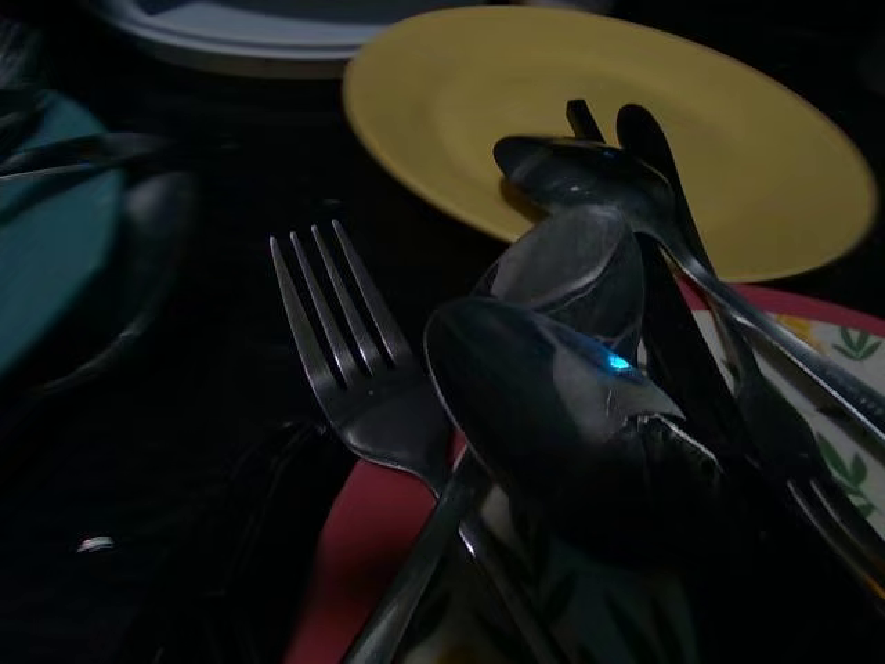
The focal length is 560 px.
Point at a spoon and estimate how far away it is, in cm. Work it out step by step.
Location: (616, 443)
Edge pixels: (433, 317), (712, 545)
Span in pixels = sqrt((712 - 433)^2 + (545 - 317)^2) = 360 px
Real span: about 5.7 cm
Distance = focal length * real span / span in pixels = 560 * 5.7 / 360 = 8.9 cm
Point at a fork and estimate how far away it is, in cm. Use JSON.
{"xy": [376, 397], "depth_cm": 12.5}
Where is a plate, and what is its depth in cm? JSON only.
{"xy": [450, 82], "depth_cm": 25.4}
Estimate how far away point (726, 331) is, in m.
0.145
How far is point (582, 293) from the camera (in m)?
0.120
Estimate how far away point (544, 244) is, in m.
0.133
